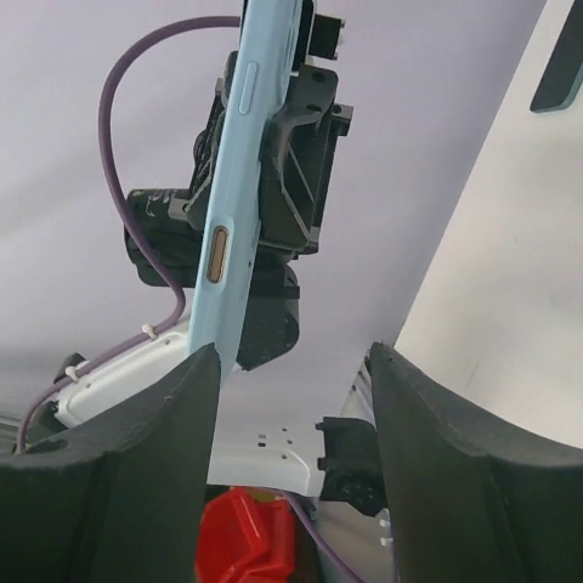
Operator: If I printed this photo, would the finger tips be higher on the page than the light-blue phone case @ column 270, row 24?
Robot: No.
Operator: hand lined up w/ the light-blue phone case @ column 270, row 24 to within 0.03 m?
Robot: No.
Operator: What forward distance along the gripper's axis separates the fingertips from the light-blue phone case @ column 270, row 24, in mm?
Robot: The fingertips would draw level with the light-blue phone case @ column 270, row 24 after a forward move of 81 mm.
